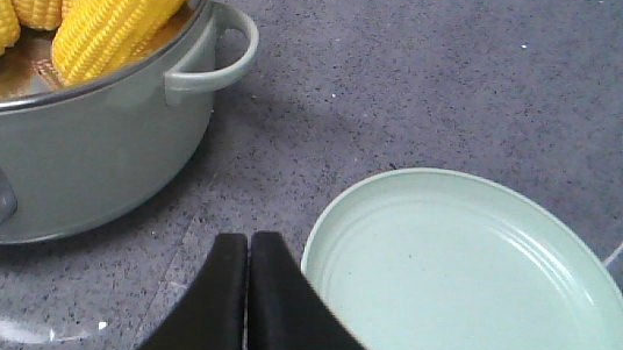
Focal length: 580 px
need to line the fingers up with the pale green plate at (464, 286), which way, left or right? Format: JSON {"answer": "right"}
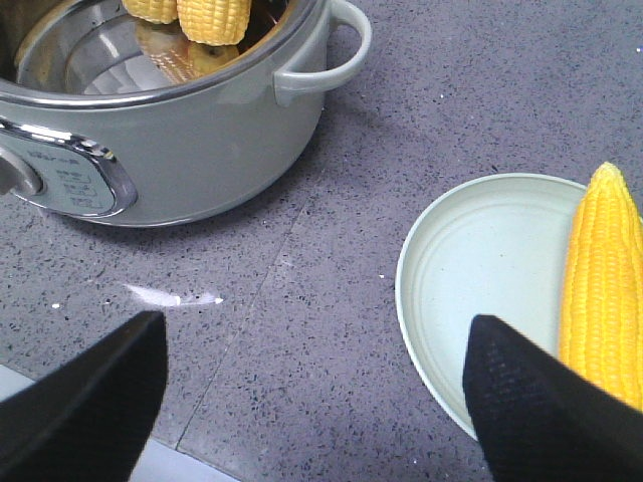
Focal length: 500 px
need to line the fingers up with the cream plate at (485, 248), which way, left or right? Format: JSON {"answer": "right"}
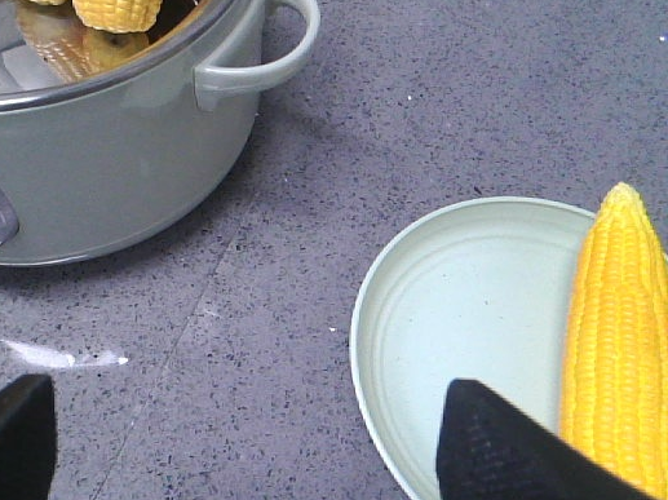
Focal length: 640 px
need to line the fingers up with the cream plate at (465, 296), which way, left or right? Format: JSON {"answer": "right"}
